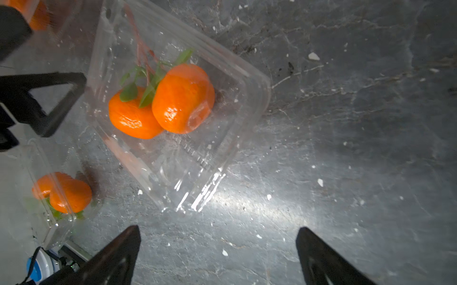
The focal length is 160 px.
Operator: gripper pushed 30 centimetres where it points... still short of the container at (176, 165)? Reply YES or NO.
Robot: NO
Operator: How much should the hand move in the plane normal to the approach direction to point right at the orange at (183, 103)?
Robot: left by 3.3 centimetres; up by 5.4 centimetres
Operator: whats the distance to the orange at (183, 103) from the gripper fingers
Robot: 9.9 centimetres
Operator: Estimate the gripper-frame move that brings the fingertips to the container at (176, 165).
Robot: left by 6.1 centimetres; down by 3.6 centimetres; forward by 12.1 centimetres
